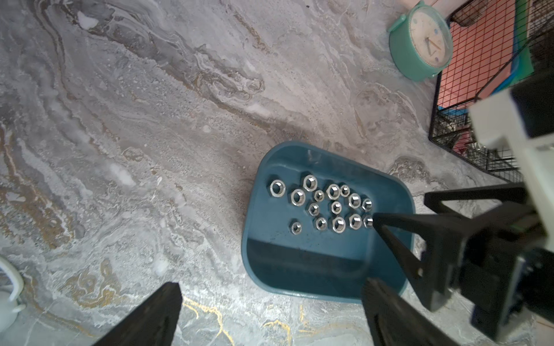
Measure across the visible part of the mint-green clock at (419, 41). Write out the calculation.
Physical size ≈ 12.2 cm
Edge pixels: (400, 16), (441, 70)
Size in pixels = √((441 − 400)² + (70 − 16)²) = 68 px
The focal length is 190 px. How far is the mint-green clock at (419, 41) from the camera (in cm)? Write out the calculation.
Distance from the camera = focal length × physical size / size in pixels = 190 × 12.2 / 68 = 34.1 cm
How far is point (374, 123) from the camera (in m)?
0.355
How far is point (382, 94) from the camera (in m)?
0.367
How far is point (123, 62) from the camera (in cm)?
24.1
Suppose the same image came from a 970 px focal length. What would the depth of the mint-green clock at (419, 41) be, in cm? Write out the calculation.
Distance from the camera = focal length × physical size / size in pixels = 970 × 12.2 / 68 = 174.0 cm
